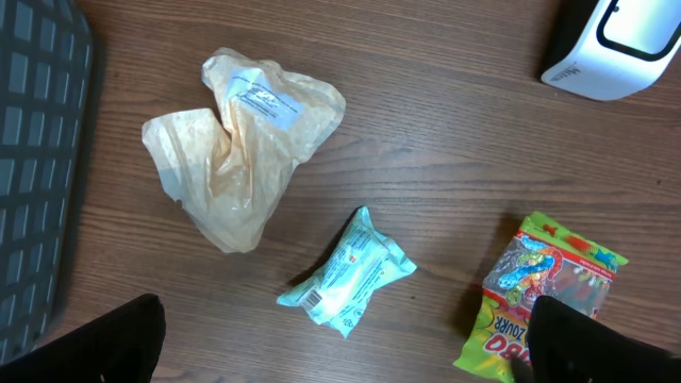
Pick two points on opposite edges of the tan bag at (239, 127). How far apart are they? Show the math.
True span: about 16.0 cm
Opposite edges: (184, 209), (280, 67)
Span in pixels = sqrt((280 - 184)^2 + (209 - 67)^2) = 171 px
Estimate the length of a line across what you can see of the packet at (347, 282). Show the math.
True span: about 11.3 cm
Opposite edges: (313, 321), (388, 238)
Span in pixels = sqrt((388 - 313)^2 + (321 - 238)^2) = 112 px
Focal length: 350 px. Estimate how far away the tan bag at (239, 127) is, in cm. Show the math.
Distance from the camera = focal length * true span / span in pixels = 350 * 16.0 / 171 = 32.7 cm
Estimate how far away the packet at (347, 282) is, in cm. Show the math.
Distance from the camera = focal length * true span / span in pixels = 350 * 11.3 / 112 = 35.3 cm
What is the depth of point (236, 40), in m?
0.356
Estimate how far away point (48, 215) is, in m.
0.309
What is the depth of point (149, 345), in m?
0.091
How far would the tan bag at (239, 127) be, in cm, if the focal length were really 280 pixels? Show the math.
Distance from the camera = focal length * true span / span in pixels = 280 * 16.0 / 171 = 26.2 cm
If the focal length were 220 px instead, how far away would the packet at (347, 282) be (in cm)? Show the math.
Distance from the camera = focal length * true span / span in pixels = 220 * 11.3 / 112 = 22.2 cm
